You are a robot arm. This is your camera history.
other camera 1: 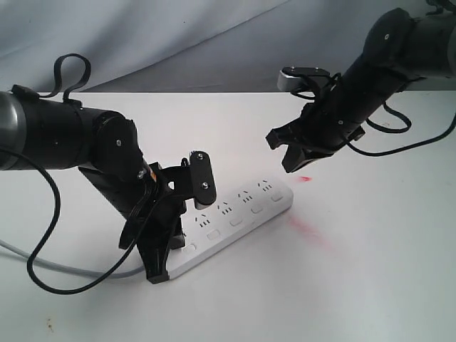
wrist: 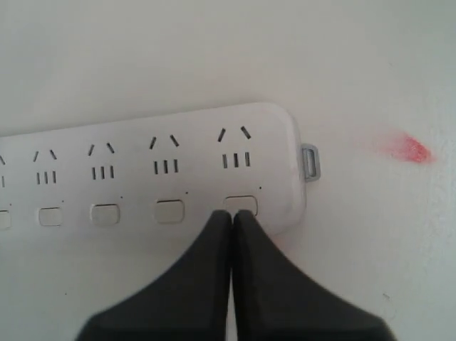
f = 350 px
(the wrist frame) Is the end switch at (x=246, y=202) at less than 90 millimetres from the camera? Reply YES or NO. NO
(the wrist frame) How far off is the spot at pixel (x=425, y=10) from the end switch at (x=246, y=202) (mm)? 131
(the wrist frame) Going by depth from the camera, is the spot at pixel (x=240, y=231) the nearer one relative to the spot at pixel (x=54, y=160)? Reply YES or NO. YES
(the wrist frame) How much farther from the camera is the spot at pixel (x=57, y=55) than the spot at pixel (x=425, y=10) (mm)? 62
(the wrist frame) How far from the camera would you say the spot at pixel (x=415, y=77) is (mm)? 177
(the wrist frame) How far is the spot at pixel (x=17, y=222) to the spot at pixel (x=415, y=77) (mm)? 247
